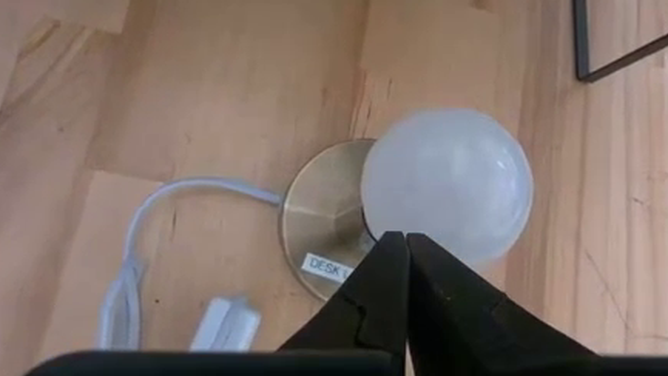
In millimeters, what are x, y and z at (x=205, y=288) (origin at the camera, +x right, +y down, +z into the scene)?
(-67, 53, 271)

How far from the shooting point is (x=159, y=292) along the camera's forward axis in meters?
0.267

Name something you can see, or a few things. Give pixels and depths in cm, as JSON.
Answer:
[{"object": "lamp", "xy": [446, 187], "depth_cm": 15.5}]

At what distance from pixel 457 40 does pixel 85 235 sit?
0.822 feet

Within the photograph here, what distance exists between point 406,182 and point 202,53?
0.182 m

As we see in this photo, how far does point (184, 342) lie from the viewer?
0.265 meters

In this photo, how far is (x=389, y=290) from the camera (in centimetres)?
7.7

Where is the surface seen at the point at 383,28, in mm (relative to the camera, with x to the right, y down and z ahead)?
(32, -103, 317)

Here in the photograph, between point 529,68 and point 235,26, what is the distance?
198 millimetres

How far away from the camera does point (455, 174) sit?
0.506 ft

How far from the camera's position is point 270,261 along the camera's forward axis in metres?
0.280

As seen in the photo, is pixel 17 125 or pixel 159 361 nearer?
pixel 159 361

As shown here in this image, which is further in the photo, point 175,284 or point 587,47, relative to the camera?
point 587,47

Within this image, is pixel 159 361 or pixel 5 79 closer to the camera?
pixel 159 361

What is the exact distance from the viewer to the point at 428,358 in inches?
3.27

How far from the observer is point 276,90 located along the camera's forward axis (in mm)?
297

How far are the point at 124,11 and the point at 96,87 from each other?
4.8 cm

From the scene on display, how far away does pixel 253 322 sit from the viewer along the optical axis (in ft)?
0.837
